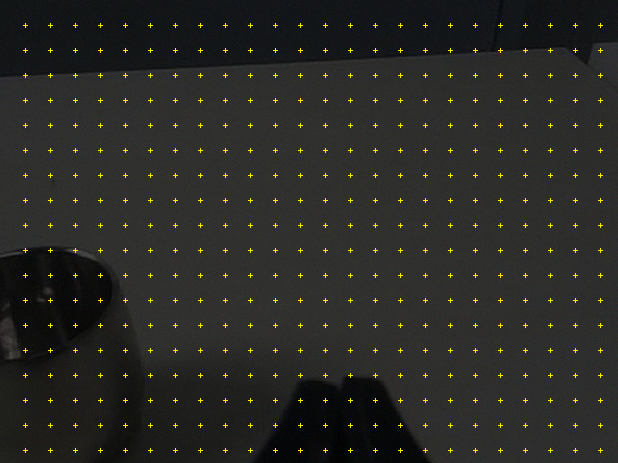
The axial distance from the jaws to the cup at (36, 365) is 13.7 cm.
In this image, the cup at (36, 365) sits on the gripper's left.
